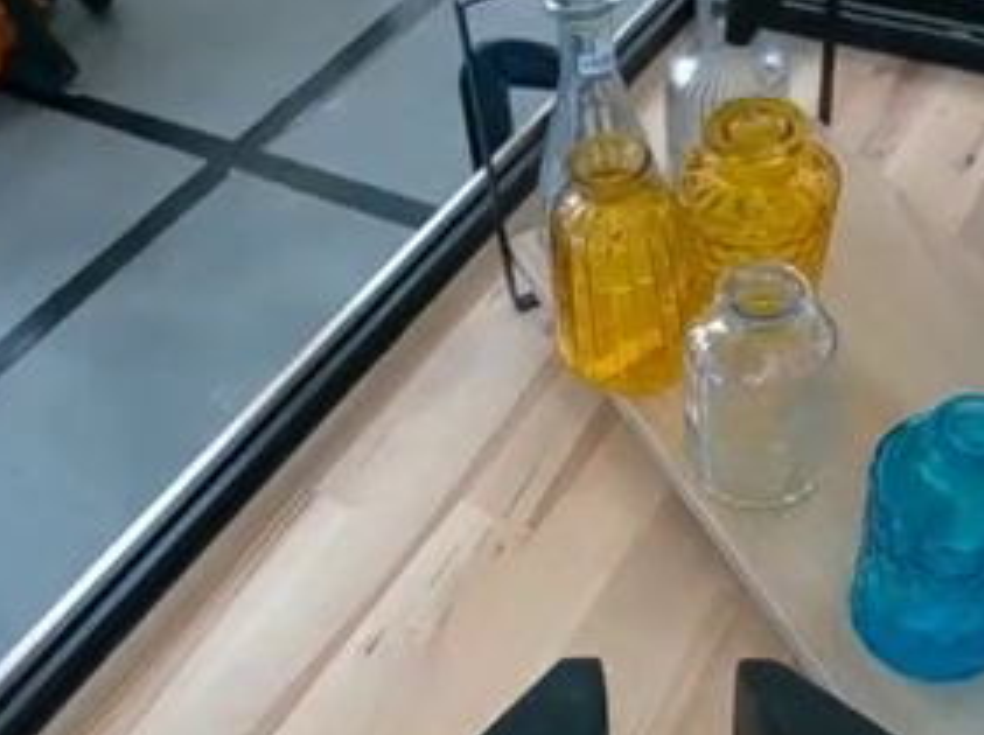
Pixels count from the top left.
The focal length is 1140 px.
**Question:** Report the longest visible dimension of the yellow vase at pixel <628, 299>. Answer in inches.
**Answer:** Looks like 4.5 inches.

